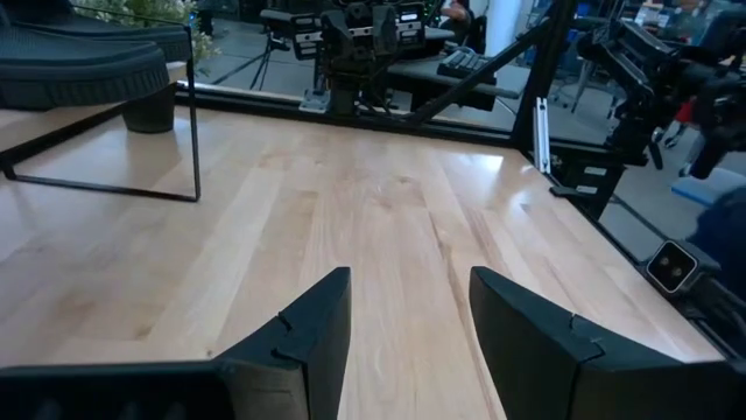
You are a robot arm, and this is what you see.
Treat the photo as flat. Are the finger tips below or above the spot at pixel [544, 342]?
Above.
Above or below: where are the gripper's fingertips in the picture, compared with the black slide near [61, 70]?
Below.
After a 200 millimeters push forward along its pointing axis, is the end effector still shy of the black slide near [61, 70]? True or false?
False.
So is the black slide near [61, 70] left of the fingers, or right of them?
left
